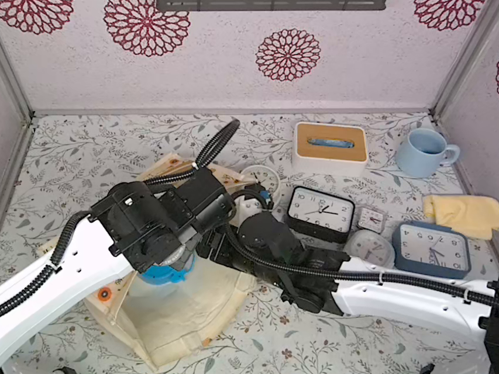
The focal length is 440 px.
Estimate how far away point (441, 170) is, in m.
1.106
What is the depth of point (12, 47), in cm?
110.3
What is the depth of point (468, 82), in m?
1.153
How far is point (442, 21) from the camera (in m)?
1.067
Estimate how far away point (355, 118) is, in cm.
122.7
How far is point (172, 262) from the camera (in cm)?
51.8
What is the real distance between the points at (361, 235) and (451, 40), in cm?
56.3
